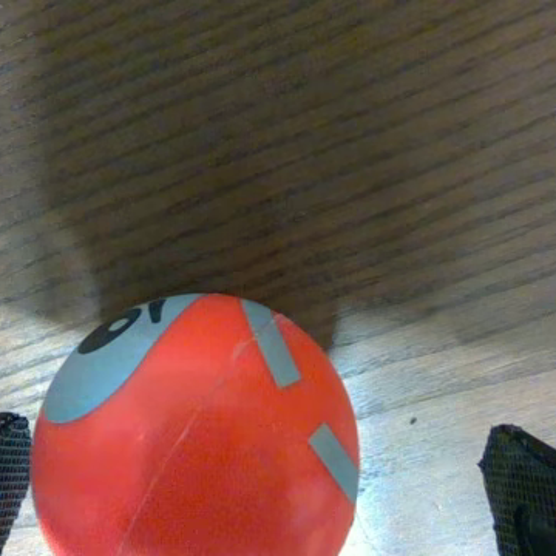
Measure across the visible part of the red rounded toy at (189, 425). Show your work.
Physical size ≈ 5.5 cm
Edges: (36, 425), (354, 425)
Size in the image = 354 - 36 = 318 px
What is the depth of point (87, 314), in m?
0.120
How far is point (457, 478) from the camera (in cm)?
13.0
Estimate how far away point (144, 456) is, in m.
0.074
